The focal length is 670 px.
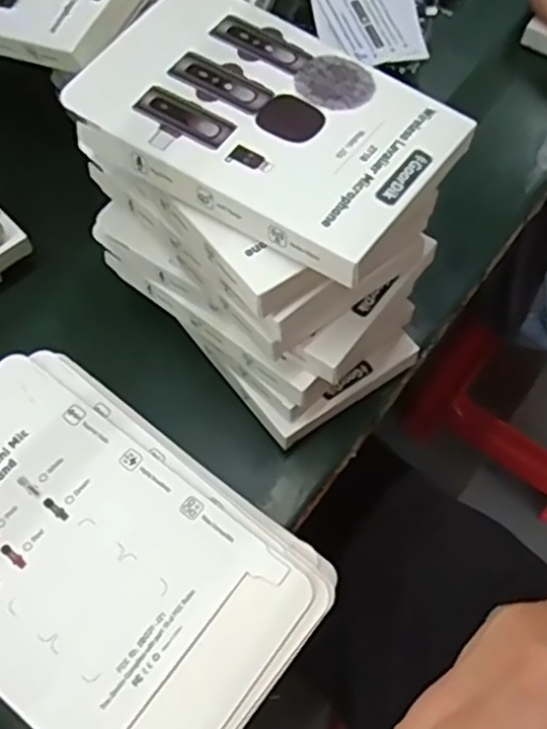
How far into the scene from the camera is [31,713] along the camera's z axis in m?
0.283

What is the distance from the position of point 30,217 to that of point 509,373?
832 millimetres

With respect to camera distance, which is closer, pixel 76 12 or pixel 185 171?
pixel 185 171

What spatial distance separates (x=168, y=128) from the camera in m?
0.298

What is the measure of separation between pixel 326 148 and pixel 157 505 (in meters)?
0.178

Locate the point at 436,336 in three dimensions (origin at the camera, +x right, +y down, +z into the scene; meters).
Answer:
(0.104, -0.018, 0.428)

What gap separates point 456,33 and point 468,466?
2.479 feet

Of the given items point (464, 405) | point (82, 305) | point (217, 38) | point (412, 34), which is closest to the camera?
point (217, 38)

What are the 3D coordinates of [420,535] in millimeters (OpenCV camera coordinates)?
(120, 139, 544)

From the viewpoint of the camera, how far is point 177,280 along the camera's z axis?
1.207 feet

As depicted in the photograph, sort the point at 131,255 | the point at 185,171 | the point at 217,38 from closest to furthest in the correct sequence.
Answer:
1. the point at 185,171
2. the point at 217,38
3. the point at 131,255

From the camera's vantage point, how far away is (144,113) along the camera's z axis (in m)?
0.304

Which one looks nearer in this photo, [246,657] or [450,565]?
[246,657]

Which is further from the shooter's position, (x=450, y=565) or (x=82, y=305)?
(x=450, y=565)

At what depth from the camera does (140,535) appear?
310mm

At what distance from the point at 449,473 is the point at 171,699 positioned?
3.055ft

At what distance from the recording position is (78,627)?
11.65 inches

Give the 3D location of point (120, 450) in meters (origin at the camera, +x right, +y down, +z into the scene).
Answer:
(-0.074, 0.041, 0.328)

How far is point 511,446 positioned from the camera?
3.252 ft

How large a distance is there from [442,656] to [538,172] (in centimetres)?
37.9

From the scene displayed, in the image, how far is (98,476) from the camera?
12.70 inches

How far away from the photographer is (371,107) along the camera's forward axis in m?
0.299

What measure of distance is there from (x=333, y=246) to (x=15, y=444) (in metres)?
0.184
